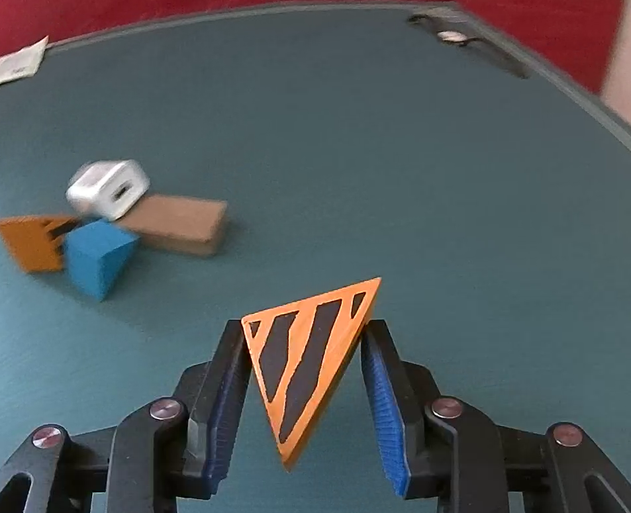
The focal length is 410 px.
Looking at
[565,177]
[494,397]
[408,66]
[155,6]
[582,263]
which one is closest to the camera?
[494,397]

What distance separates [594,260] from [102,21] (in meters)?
0.625

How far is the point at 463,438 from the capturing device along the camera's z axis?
0.225ft

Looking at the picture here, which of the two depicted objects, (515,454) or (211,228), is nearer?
(515,454)

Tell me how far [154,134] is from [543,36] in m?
0.767

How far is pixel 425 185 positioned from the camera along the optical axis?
25.0 cm

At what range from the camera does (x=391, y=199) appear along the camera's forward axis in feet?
0.786

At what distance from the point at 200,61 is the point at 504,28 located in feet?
1.884

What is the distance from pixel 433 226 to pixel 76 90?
0.353 metres

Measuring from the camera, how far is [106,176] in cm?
19.3

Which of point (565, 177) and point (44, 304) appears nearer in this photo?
point (44, 304)

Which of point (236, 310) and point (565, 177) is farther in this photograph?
point (565, 177)

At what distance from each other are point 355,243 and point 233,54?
0.900ft

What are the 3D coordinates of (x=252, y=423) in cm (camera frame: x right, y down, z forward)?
(-2.5, 6.7, 15.3)

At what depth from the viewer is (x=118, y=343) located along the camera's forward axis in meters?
0.171

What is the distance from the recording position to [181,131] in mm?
281

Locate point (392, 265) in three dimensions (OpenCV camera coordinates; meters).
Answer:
(0.040, 0.005, 0.207)

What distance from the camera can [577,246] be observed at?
0.220 m

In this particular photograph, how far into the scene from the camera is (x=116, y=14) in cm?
44.8

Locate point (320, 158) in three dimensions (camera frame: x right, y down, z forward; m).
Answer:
(0.004, -0.064, 0.264)

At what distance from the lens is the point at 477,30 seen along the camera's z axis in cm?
47.1

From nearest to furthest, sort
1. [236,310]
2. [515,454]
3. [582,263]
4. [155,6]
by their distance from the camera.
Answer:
[515,454] < [236,310] < [582,263] < [155,6]

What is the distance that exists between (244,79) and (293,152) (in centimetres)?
12.4
